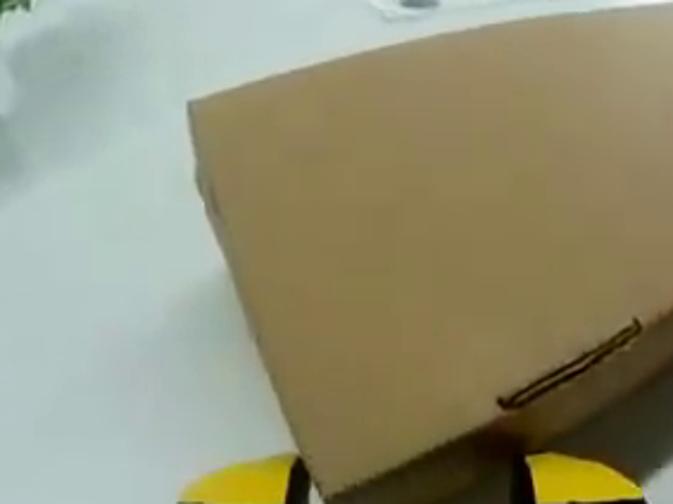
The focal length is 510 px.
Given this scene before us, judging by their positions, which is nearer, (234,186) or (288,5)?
(234,186)

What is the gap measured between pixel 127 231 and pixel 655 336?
265mm

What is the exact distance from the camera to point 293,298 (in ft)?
0.38

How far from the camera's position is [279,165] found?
146mm

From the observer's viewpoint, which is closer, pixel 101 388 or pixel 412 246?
pixel 412 246

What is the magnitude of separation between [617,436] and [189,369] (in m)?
0.18

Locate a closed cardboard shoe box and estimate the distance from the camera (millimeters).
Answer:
[526, 229], 120 millimeters

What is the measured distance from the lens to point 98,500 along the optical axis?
173mm

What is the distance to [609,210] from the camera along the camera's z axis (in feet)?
0.40

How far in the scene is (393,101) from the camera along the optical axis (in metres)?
0.16

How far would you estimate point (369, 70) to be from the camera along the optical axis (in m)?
0.18

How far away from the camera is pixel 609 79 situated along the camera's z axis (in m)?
0.16

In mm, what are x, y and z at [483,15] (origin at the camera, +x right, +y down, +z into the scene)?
(133, -223, 420)

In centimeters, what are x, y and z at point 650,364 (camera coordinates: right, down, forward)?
(9.0, 3.4, 12.4)

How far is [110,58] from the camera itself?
0.45 m

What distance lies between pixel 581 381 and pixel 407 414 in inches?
1.61

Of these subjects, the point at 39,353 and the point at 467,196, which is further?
the point at 39,353

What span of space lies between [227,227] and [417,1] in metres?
0.41
